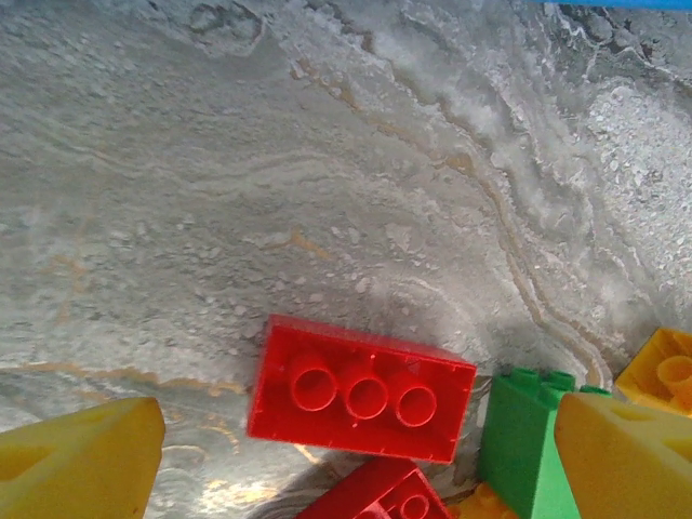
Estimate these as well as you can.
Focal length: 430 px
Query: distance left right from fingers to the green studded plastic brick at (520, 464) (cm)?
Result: Right by 5.4 cm.
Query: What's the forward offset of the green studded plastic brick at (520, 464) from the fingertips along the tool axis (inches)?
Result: 1.1 in.
